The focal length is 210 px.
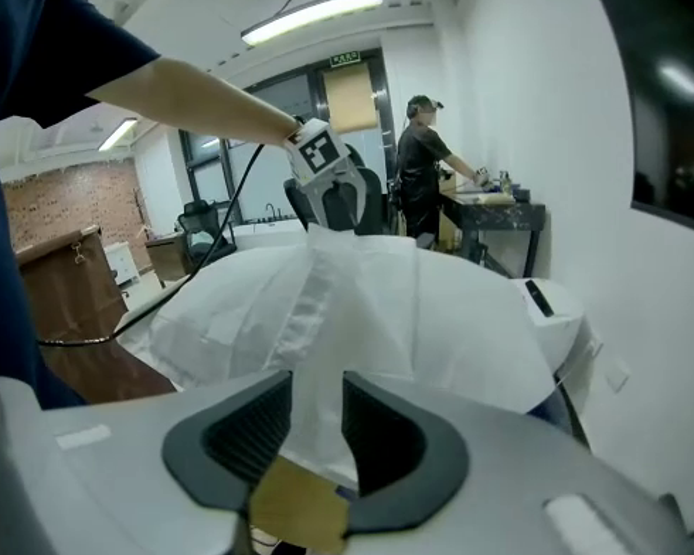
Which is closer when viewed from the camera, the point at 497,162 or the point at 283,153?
the point at 497,162

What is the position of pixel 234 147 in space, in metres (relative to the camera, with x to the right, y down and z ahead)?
(-1.716, -2.037, 2.734)

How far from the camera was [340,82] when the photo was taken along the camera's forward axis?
2098 millimetres

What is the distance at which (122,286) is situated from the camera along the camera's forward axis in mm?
2583

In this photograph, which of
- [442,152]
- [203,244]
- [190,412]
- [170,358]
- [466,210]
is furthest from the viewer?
[203,244]

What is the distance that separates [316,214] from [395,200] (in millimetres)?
1533

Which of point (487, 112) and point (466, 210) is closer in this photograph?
point (466, 210)

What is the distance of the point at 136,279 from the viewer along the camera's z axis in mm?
2867

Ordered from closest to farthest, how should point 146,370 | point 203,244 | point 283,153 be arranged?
point 146,370 < point 203,244 < point 283,153

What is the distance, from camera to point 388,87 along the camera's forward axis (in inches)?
72.09

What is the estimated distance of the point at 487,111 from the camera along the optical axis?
1346 millimetres

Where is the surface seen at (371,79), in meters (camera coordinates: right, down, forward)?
(0.369, -2.369, 2.027)

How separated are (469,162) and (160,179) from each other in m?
4.706

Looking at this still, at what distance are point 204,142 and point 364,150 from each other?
2.691 m

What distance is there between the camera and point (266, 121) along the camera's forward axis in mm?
282

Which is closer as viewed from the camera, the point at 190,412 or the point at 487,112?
the point at 190,412

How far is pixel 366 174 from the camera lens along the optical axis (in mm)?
660

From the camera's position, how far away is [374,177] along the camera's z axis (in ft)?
2.177

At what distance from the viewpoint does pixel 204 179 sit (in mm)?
3046

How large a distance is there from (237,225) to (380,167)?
2468 mm

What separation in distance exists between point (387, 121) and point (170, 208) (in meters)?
3.873

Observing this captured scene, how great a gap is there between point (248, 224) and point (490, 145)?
3.362m

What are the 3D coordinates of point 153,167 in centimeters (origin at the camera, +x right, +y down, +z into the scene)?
(-352.7, -204.3, 274.1)
